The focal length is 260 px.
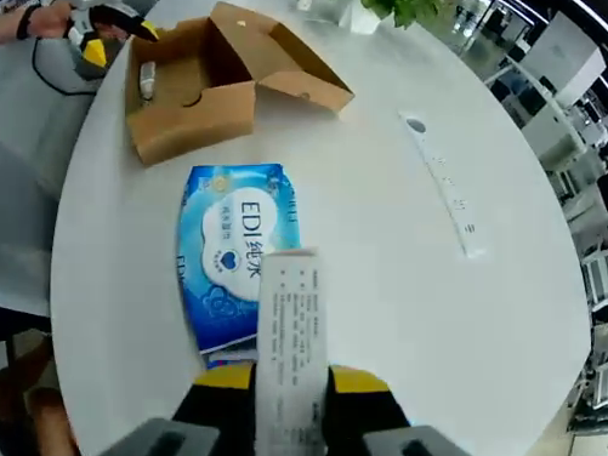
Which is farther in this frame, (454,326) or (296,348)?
(454,326)

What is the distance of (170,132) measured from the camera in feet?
0.845

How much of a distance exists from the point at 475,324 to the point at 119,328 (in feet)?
1.453

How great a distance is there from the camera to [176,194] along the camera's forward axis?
27.7 centimetres

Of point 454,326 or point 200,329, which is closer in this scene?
point 200,329

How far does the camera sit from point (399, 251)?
302 mm

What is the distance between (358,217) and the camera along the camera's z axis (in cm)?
31.0

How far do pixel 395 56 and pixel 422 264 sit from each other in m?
0.596

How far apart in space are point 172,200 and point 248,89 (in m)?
0.158

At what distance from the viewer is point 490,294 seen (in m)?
0.307

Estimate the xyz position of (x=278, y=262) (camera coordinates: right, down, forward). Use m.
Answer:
(-0.011, 0.014, 0.106)

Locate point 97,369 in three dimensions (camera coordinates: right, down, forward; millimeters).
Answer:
(-219, 148, 174)

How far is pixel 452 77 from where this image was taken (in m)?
0.613

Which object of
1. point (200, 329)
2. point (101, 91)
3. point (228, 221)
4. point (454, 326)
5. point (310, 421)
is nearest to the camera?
point (310, 421)

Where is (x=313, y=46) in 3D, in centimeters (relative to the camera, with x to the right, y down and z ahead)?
(2.8, -42.8, 49.1)

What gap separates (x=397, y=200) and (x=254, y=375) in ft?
0.998

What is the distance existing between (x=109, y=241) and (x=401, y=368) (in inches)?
14.42

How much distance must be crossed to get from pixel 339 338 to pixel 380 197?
0.189 m

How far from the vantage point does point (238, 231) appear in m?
0.230

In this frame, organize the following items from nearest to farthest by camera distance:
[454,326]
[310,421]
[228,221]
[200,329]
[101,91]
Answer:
[310,421]
[200,329]
[228,221]
[454,326]
[101,91]

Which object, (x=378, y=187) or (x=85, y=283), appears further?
(x=378, y=187)

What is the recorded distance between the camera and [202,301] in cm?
19.9

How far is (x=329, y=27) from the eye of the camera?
22.62 inches
